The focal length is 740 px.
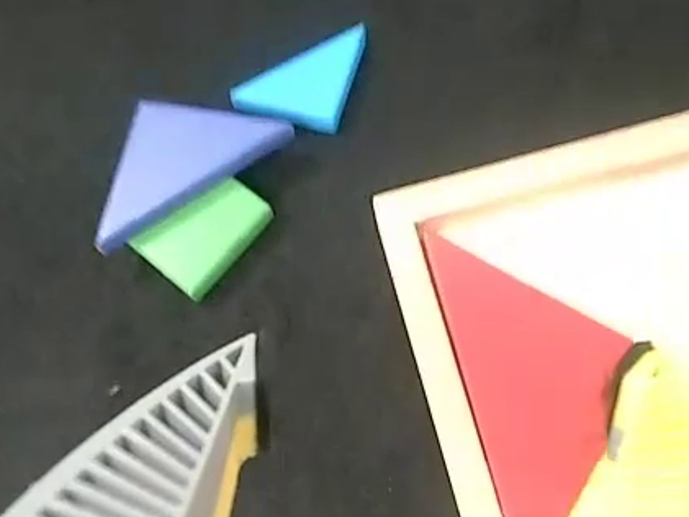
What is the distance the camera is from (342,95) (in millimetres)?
220

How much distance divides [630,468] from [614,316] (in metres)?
0.107

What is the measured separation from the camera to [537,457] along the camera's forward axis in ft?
0.627

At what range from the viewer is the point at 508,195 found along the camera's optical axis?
0.211 metres

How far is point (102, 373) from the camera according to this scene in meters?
0.211

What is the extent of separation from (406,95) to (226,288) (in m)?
0.080

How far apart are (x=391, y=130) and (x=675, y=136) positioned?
78mm

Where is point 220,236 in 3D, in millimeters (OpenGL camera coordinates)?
(-35, 6, -210)

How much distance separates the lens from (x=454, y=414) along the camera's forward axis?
19.6cm

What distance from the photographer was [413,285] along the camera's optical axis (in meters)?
0.207

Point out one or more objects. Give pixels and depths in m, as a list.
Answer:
- purple triangle [180, 156]: 0.209 m
- blue triangle [310, 77]: 0.222 m
- green square [203, 234]: 0.210 m
- red triangle [522, 382]: 0.196 m

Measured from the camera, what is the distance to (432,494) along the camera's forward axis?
0.196 meters

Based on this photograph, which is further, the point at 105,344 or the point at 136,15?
the point at 136,15

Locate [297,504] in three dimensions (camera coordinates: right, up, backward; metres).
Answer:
(-0.013, -0.065, -0.197)

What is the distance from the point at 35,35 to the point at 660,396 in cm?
22.0

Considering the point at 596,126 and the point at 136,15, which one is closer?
the point at 596,126

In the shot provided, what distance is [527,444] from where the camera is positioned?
0.192 metres

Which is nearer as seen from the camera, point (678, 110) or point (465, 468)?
point (465, 468)
